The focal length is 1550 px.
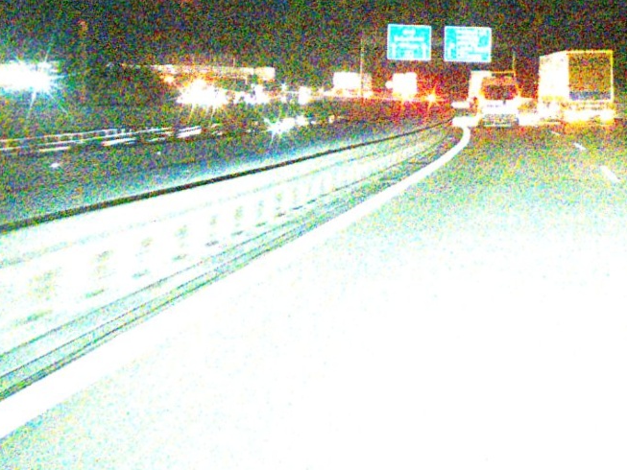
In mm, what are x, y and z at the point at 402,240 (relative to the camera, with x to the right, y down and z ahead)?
(984, 55, 17302)

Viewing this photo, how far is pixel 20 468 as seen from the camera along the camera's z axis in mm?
6715

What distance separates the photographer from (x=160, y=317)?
11156 mm

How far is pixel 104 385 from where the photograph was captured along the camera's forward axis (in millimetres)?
8559

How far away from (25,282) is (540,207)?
13.6 metres

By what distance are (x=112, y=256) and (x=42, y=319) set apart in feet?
10.2

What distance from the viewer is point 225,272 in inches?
562

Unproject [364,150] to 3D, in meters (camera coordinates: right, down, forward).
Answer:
(0.87, -1.38, 26.64)

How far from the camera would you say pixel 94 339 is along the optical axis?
34.3 ft

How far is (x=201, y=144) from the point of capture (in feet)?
46.3

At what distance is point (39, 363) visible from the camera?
9646 millimetres

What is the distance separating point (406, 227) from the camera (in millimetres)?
18736

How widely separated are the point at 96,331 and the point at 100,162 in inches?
45.0

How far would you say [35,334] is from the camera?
10186 millimetres

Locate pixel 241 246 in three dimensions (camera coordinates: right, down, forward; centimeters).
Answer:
(-73, 10, 1661)
